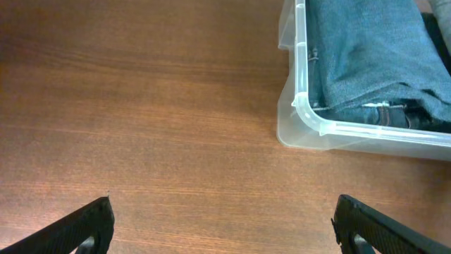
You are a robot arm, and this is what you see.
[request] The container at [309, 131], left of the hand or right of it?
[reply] Right
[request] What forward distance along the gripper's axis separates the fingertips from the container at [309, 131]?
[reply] 12.0 centimeters
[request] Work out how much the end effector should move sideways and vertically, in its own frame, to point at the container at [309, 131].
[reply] 7.8 centimeters right, then 2.5 centimeters down
